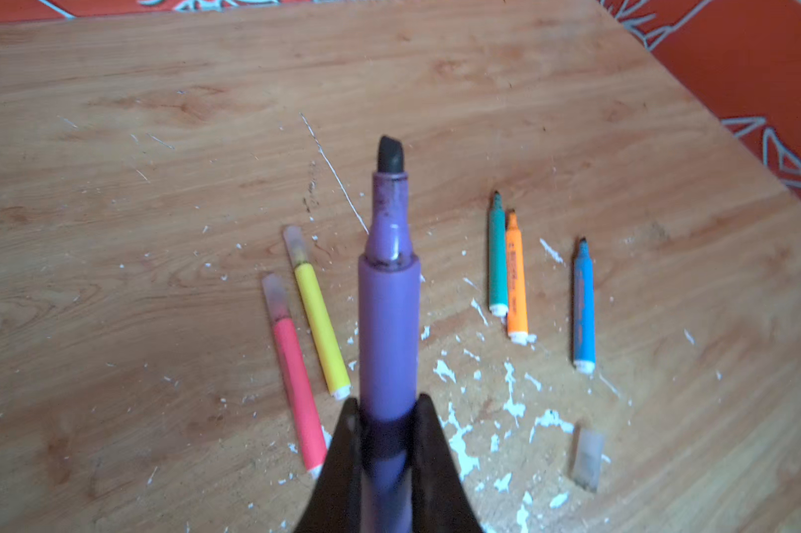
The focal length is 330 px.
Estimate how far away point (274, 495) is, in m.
0.21
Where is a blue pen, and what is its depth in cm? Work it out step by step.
Position in the image: (583, 344)
Endpoints: (584, 239), (584, 373)
Size in the image = 373 - 239 = 134 px
True size ≈ 12.0 cm
Distance = focal length * true size / size in the image = 330 * 12.0 / 134 = 29.6 cm
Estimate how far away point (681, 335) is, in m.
0.31
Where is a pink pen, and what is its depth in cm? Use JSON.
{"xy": [285, 336], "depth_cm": 24.7}
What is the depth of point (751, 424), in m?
0.28
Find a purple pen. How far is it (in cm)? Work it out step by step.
Position in the image: (388, 267)
Endpoints: (359, 334), (417, 334)
Size in the image = 417 - 359 = 58 px
True size ≈ 1.4 cm
Distance = focal length * true size / size in the image = 330 * 1.4 / 58 = 8.0 cm
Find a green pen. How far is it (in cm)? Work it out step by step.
Position in the image: (497, 218)
Endpoints: (496, 191), (498, 316)
Size in the image = sqrt((498 - 496)^2 + (316 - 191)^2) = 125 px
True size ≈ 12.0 cm
Distance = focal length * true size / size in the image = 330 * 12.0 / 125 = 31.7 cm
